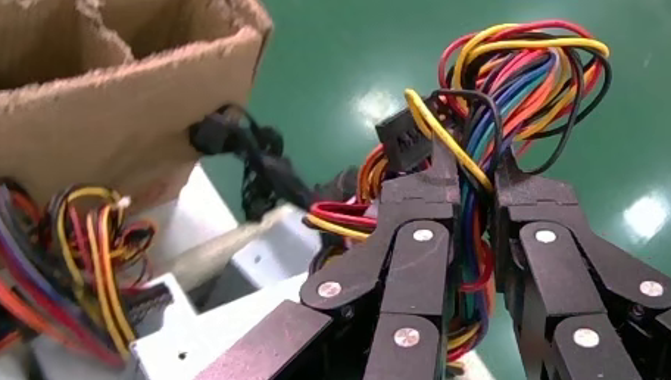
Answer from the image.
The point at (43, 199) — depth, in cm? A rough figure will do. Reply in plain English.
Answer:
The distance from the camera to the point at (43, 199) is 50 cm.
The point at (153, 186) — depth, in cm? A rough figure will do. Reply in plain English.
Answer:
The distance from the camera to the point at (153, 186) is 62 cm.
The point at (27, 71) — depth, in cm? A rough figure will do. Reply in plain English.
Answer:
The distance from the camera to the point at (27, 71) is 52 cm.
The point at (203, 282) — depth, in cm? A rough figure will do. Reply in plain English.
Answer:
The distance from the camera to the point at (203, 282) is 51 cm.
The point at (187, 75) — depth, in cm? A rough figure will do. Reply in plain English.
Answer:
The distance from the camera to the point at (187, 75) is 47 cm.
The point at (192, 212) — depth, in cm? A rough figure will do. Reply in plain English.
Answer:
The distance from the camera to the point at (192, 212) is 71 cm.
